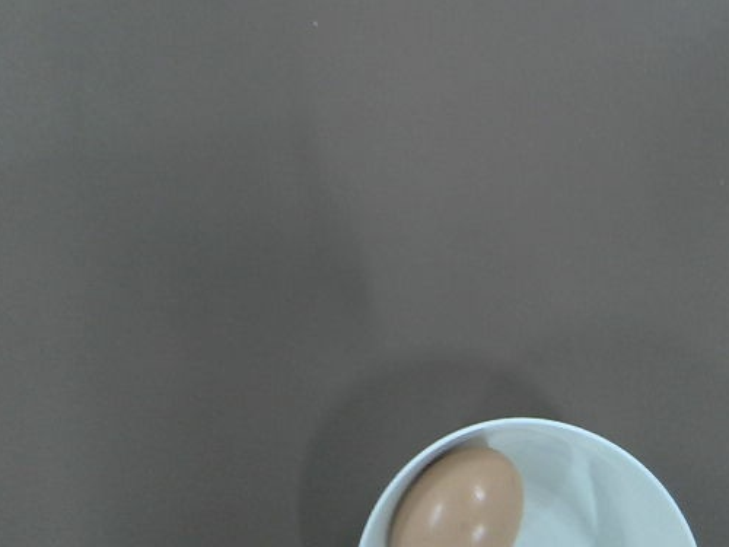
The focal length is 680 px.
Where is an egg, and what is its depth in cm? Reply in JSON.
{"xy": [465, 499], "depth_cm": 23.9}
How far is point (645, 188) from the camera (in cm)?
29.9
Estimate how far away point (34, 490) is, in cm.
29.0
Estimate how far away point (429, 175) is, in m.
0.304
